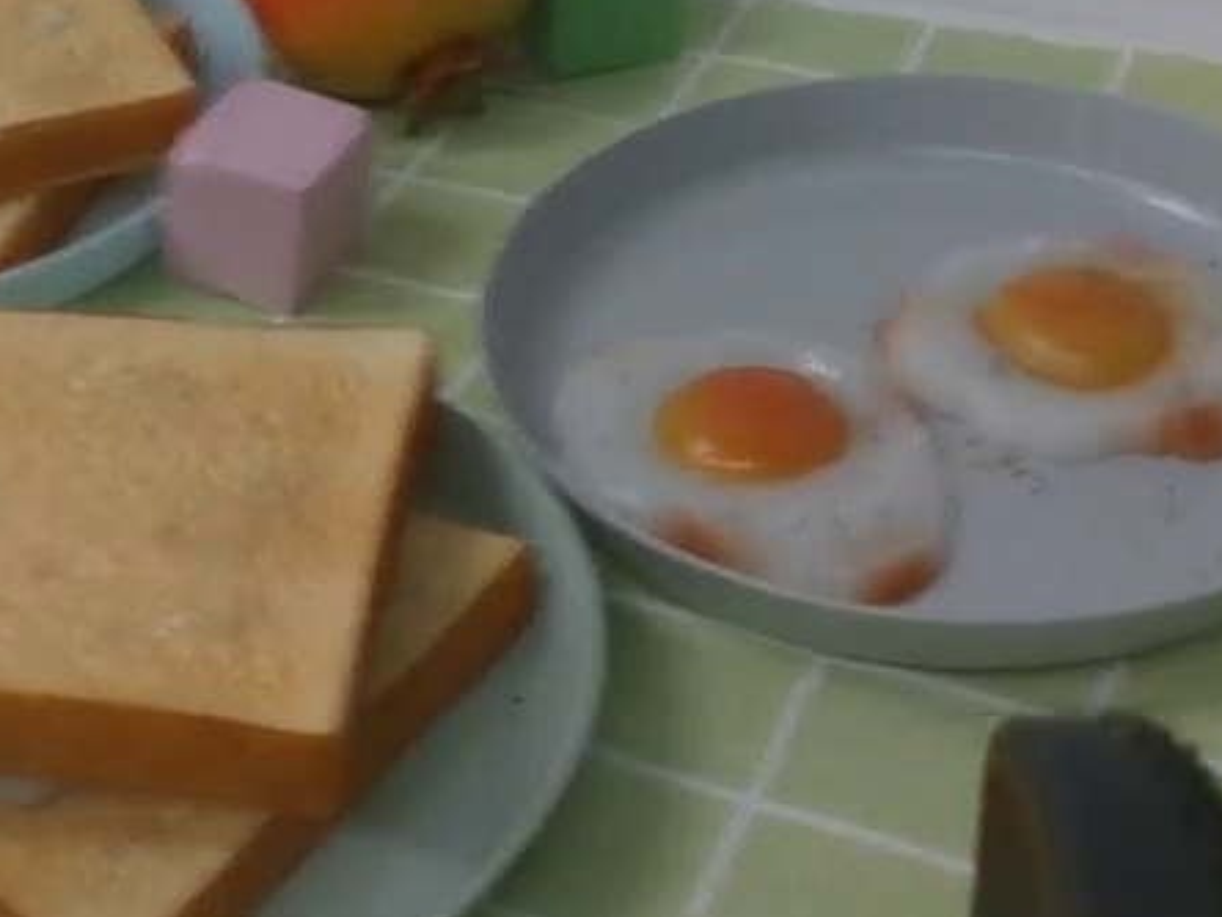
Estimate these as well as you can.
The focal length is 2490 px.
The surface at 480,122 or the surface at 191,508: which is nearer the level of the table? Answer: the surface at 480,122
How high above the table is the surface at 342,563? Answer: 4.6 centimeters
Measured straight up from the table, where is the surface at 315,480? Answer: 4.6 centimeters
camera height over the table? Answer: 32.1 centimeters
